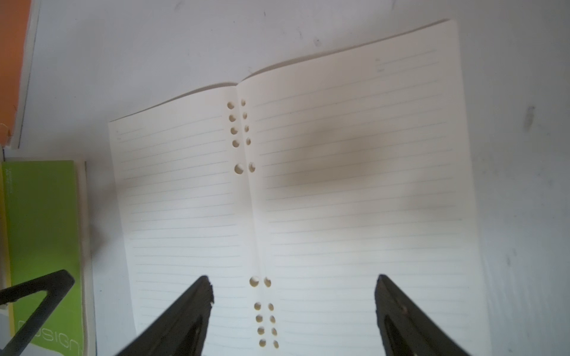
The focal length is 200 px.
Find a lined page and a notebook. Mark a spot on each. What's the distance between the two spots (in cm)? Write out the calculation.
Lined page: pixel (361, 181), depth ≈ 14.4 cm
Notebook: pixel (295, 181), depth ≈ 15.5 cm
Difference in the image plane ≈ 4.6 cm
Depth difference = 15.5 - 14.4 = 1.1 cm
Straight-line distance = sqrt(difference in the image plane^2 + depth difference^2) = sqrt(4.6^2 + 1.1^2) = 4.7 cm
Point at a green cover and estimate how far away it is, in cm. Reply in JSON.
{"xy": [50, 244], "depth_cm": 23.0}
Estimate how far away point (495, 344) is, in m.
0.127
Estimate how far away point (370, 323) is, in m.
0.145
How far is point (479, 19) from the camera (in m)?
0.122
